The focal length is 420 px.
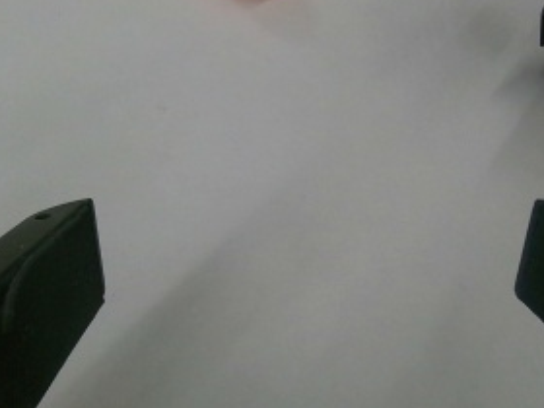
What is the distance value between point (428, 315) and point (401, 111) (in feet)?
0.339

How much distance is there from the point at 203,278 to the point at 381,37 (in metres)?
0.172

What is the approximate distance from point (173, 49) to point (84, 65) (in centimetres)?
4.1

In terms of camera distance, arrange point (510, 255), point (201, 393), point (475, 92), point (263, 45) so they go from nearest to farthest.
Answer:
point (201, 393), point (510, 255), point (263, 45), point (475, 92)

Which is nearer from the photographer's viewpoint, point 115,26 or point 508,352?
point 508,352

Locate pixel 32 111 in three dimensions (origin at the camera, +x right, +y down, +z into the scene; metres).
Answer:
(-0.095, -0.036, 0.164)

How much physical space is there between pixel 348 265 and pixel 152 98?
0.109 metres

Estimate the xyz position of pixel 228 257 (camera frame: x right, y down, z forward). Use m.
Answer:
(-0.016, 0.020, 0.157)

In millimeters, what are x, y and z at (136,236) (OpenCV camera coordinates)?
(-49, 12, 152)

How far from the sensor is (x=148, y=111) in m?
0.178

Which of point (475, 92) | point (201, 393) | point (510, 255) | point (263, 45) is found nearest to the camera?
point (201, 393)

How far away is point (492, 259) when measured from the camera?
0.187m

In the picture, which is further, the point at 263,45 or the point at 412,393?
the point at 263,45

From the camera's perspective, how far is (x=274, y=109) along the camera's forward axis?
0.196m

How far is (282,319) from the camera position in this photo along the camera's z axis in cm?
15.1

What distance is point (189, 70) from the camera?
0.194 meters

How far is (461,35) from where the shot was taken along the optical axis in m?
0.258

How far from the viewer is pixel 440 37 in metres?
0.252

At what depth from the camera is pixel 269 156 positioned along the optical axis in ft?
0.600

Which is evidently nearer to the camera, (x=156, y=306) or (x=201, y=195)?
(x=156, y=306)

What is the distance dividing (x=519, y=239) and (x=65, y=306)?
0.194 metres

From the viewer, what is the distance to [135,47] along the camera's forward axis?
192mm

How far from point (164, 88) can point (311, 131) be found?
69 mm
